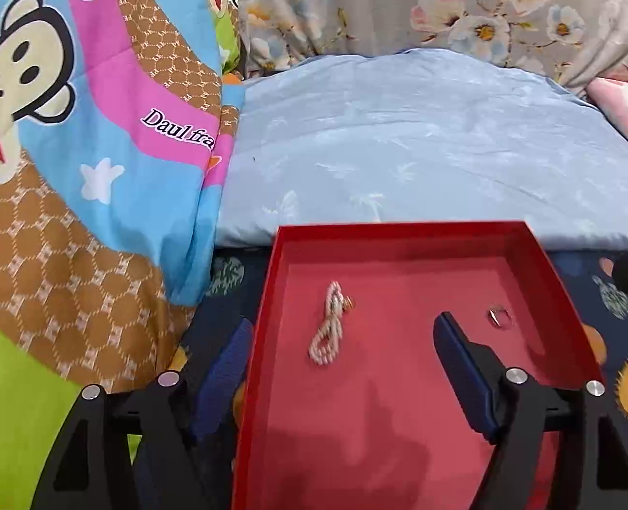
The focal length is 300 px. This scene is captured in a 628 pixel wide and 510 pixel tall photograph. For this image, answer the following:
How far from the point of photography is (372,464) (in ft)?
0.527

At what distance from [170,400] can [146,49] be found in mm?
517

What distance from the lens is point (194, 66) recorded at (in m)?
0.411

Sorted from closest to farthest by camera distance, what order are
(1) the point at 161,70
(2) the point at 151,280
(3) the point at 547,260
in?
(3) the point at 547,260 → (2) the point at 151,280 → (1) the point at 161,70

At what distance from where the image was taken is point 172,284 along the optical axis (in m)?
0.256

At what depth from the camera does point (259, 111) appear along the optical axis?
0.517m

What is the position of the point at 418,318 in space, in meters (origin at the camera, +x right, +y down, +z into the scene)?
(0.087, 0.055, 0.236)

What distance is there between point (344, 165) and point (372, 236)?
0.428ft

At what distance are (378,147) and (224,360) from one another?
14.18 inches

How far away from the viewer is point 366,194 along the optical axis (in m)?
0.309

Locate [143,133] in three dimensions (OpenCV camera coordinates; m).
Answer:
(-0.226, -0.152, 0.320)

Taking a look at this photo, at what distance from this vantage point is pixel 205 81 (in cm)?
41.8

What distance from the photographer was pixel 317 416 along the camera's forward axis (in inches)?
7.50

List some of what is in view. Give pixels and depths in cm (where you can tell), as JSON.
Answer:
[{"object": "small ring", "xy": [500, 315]}, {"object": "pearl bracelet", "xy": [329, 328]}, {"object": "red tray", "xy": [392, 232], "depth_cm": 25.7}]

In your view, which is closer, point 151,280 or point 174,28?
point 151,280

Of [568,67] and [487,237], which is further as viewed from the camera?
[568,67]

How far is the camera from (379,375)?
0.679 feet

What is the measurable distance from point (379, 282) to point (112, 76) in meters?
0.429
